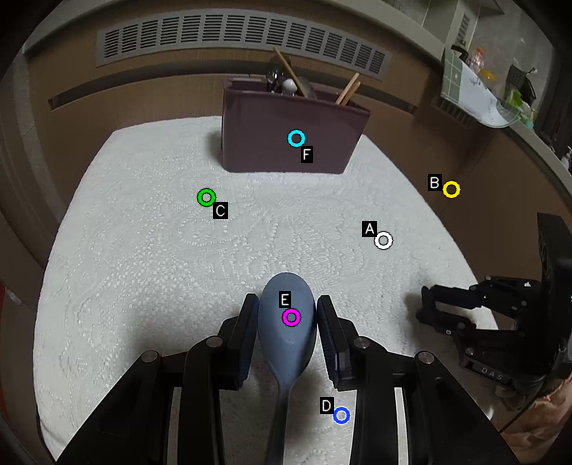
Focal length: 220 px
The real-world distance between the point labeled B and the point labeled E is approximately 96.6 centimeters.
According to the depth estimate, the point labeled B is 72.2 centimeters from the camera.
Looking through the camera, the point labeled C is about 22.3 centimeters away.
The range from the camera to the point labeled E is 10.4 centimeters.
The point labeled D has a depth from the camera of 11.7 centimeters.
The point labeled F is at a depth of 24.3 centimeters.
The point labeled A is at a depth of 23.9 centimeters.
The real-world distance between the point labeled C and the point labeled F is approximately 12.6 centimeters.
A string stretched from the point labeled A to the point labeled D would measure 19.0 centimeters.
